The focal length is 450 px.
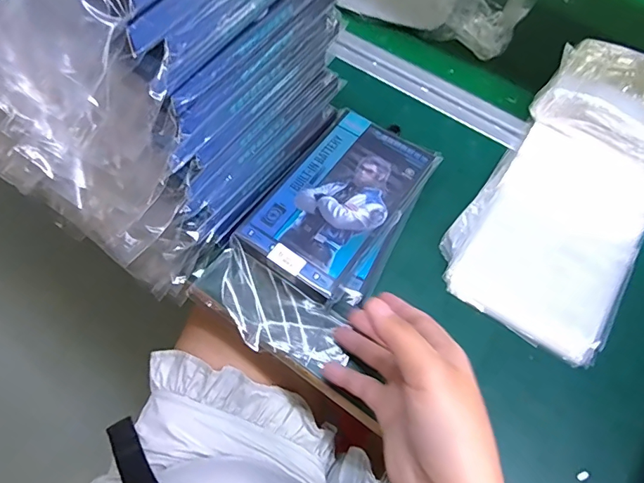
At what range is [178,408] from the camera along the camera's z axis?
43.4cm

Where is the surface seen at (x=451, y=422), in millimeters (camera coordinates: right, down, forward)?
(66, 92, 227)

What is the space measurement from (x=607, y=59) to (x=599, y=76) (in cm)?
2.6

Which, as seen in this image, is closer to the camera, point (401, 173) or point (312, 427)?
point (401, 173)

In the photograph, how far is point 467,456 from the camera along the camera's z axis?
8.76 inches

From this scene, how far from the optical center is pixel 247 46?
11.16 inches

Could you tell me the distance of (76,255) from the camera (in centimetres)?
142.7

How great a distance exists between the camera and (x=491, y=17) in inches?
19.62

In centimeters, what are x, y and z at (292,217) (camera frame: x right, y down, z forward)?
(-2.5, -1.9, 37.0)

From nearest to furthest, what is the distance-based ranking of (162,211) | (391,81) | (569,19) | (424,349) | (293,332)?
(424,349) → (162,211) → (293,332) → (391,81) → (569,19)

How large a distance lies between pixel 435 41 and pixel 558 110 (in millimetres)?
166

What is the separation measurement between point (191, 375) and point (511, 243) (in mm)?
322

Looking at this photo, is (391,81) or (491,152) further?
(391,81)

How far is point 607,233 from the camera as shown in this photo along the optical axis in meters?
0.394

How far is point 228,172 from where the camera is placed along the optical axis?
336 mm

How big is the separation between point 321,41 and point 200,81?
12.3cm

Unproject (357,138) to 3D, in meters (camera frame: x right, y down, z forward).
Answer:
(0.032, -0.093, 0.408)

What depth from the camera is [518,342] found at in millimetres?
361

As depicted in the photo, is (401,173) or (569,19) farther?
(569,19)

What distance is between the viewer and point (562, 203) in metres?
0.410

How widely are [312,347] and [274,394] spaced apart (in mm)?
100

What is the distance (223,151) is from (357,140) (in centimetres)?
13.9

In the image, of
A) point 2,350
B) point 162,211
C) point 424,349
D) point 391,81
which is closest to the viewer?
point 424,349
